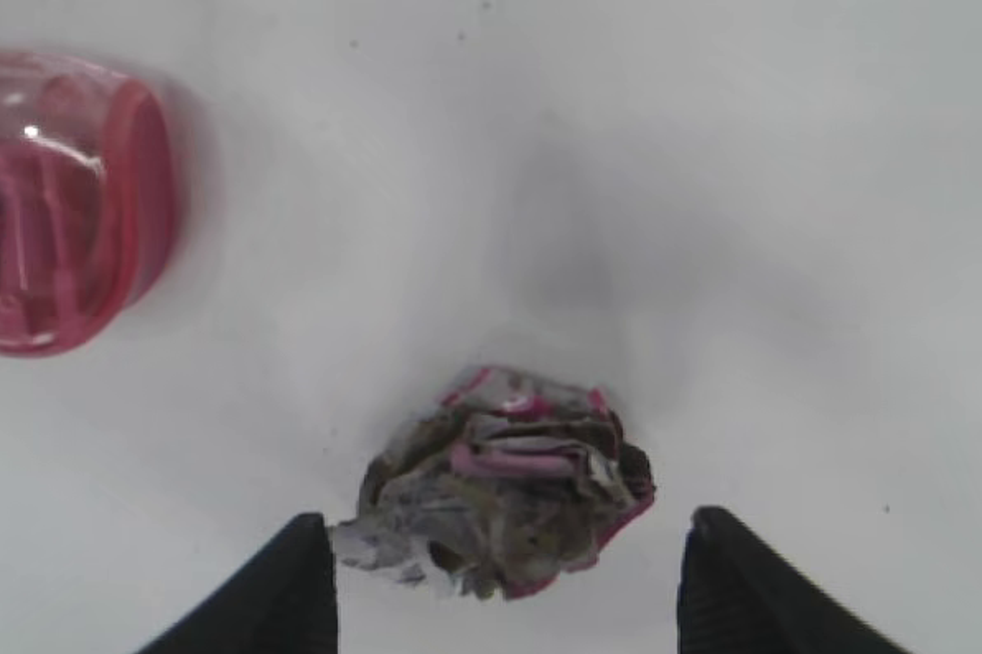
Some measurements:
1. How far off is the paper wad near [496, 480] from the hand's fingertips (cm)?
~0.8 cm
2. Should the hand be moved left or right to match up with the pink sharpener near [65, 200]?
left
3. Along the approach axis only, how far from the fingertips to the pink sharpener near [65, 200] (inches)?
~0.3 in
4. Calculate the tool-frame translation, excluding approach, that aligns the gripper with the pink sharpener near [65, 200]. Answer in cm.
left: 5.7 cm and up: 4.9 cm
